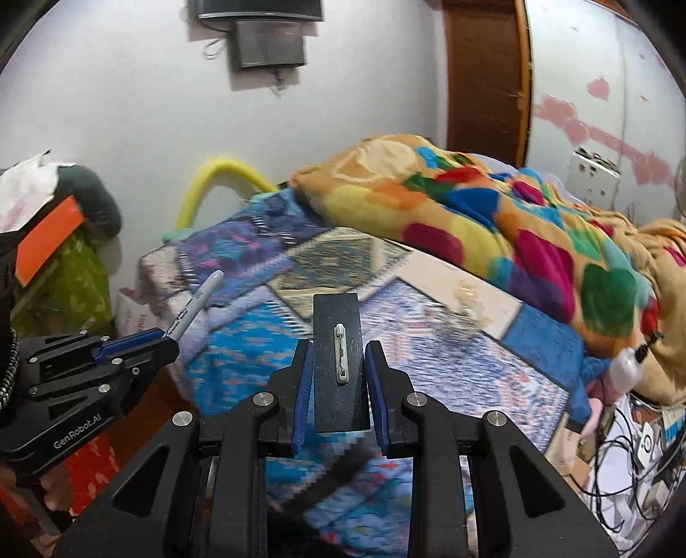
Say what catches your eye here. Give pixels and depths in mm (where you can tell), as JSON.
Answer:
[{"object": "wall box", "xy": [268, 36]}, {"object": "black plate", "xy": [338, 360], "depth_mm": 120}, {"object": "bedspread", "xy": [428, 343], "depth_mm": 319}, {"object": "cables", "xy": [629, 453]}]

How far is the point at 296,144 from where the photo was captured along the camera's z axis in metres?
1.344

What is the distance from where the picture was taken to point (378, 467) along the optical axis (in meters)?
0.212

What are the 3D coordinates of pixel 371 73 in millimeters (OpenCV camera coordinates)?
(257, -1498, 1429)

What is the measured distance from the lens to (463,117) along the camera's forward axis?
2.076 meters

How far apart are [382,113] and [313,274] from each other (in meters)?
1.842

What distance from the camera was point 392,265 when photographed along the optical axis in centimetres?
44.8

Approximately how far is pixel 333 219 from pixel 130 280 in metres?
1.018

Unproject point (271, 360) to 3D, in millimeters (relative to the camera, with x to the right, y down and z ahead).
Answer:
(-81, 97, 322)

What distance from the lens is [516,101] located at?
5.112 feet

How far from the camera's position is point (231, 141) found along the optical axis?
42.39 inches

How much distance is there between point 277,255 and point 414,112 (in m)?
2.267

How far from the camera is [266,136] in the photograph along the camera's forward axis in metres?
1.197

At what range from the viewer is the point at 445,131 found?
2333 mm

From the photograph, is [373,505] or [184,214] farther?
[184,214]

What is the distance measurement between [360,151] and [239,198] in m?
0.764

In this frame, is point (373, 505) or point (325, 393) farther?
point (373, 505)

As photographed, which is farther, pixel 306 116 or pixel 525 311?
pixel 306 116
